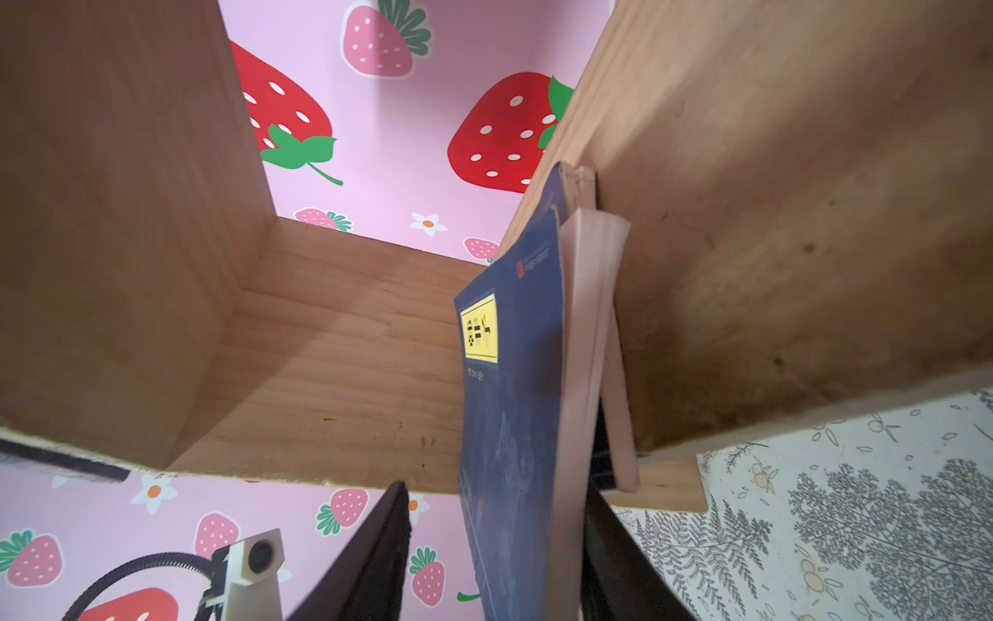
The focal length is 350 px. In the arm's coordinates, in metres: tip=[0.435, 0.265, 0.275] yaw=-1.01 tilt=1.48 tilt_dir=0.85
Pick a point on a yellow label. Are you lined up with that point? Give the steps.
Yellow label: pixel (481, 313)
Where the gripper would land if lowered straight down: (633, 522)
Error right in the image ≈ -0.015 m
Error up in the image ≈ 0.081 m
Image right, in the arm's axes = (cos(yaw), sin(yaw)) = (cos(-1.01), sin(-1.01)) = (0.532, -0.847)
Image up, in the arm's axes = (-sin(yaw), cos(yaw)) = (0.847, 0.532)
Move = error right * image right + error up * image up = -0.015 * (0.532, -0.847) + 0.081 * (0.847, 0.532) = (0.061, 0.056) m
Goal = tip + move = (0.435, 0.265) + (0.061, 0.056) = (0.496, 0.321) m
Length of the move = sqrt(0.061^2 + 0.056^2) = 0.083 m
Lined up (within 0.02 m)? 0.083 >= 0.02, so no
